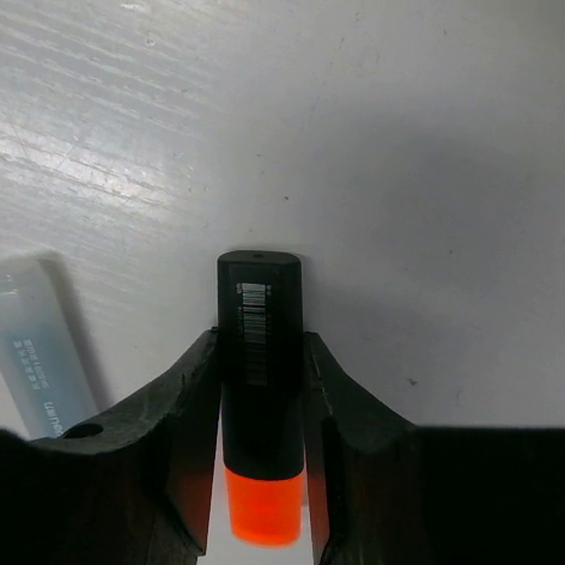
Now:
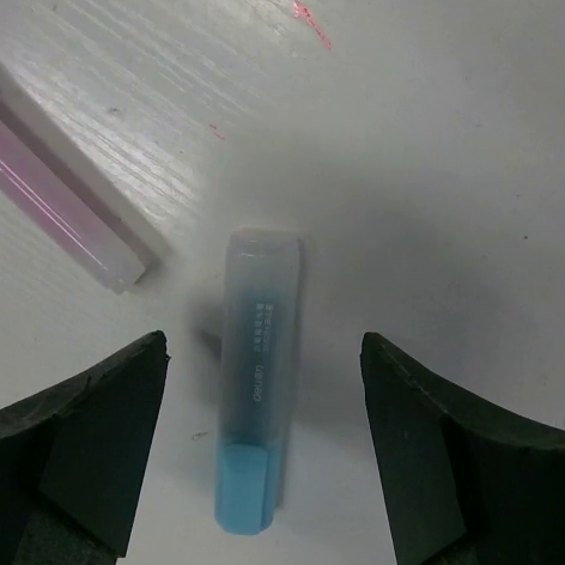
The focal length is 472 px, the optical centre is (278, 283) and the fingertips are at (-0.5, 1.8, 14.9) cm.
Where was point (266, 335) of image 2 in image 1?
[39, 371]
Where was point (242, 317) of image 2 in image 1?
[12, 357]
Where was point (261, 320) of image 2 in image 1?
[26, 357]
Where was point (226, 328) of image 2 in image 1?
[5, 372]
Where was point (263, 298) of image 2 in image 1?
[21, 334]
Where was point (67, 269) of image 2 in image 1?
out of view
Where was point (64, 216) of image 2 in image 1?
out of view
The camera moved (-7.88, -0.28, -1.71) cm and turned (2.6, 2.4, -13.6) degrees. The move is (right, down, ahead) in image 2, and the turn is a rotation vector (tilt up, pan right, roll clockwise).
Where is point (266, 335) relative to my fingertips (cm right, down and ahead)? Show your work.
Match in image 1: (39, 371)
Lens distortion: small
Without the rotation = (39, 371) rotated by (-2.6, -2.4, 13.6) degrees = (-5, 332)
Shift in x = -5 - 266 = -271 px
Pixels from centre = -5 - 278 = -283 px
Depth = (focal length × move right - pixels from centre × move ahead) / shift = (472 × (-7.88) - (-283) × (-1.71)) / (-271) = (-3719.36 - 483.93) / (-271) = -4203.29 / (-271) = 15.5 cm
Right of the camera = (x - centre x) × depth / focal length = (266 - 278) × 15.5 / 472 = -0.4 cm
Down from the camera = (y - centre y) × depth / focal length = (335 - 283) × 15.5 / 472 = 1.7 cm
Offset = (right, down, depth) - fingertips = (-0.4, 1.7, 15.5) - (-0.5, 1.8, 14.9) = (0.1, -0.1, 0.6) cm
Between the fingers? yes
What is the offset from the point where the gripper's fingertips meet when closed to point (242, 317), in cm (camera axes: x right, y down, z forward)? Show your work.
Match in image 1: (12, 357)
Lens distortion: small
Without the rotation = (12, 357) rotated by (-2.6, -2.4, 13.6) degrees = (-29, 312)
Shift in x = -29 - 242 = -271 px
Pixels from centre = -29 - 278 = -307 px
Depth = (focal length × move right - pixels from centre × move ahead) / shift = (472 × (-7.88) - (-307) × (-1.71)) / (-271) = (-3719.36 - 524.97) / (-271) = -4244.33 / (-271) = 15.7 cm
Right of the camera = (x - centre x) × depth / focal length = (242 - 278) × 15.7 / 472 = -1.2 cm
Down from the camera = (y - centre y) × depth / focal length = (317 - 283) × 15.7 / 472 = 1.1 cm
Offset = (right, down, depth) - fingertips = (-1.2, 1.1, 15.7) - (-0.5, 1.8, 14.9) = (-0.7, -0.7, 0.8) cm
Between the fingers? maybe
